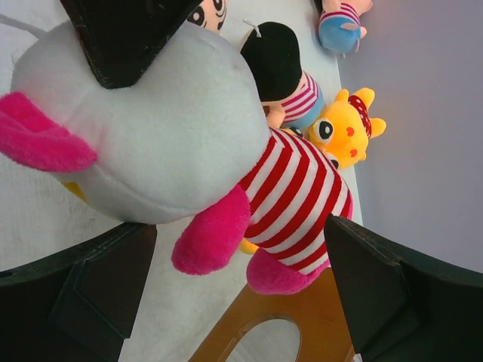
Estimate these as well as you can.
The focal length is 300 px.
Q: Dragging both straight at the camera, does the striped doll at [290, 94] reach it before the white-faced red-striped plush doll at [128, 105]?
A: No.
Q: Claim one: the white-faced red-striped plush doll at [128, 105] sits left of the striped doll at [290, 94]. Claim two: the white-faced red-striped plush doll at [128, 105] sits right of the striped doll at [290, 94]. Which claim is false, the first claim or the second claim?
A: The second claim.
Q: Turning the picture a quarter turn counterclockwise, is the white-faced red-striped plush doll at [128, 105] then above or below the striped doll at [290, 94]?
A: Below.
